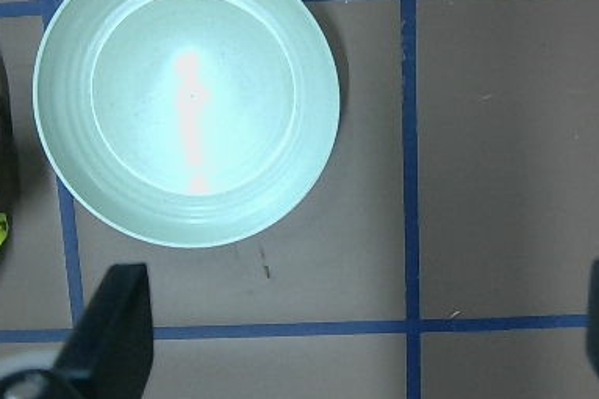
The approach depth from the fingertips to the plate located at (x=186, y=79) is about 328 mm.
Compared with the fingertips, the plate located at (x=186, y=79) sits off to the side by 105 mm to the left.
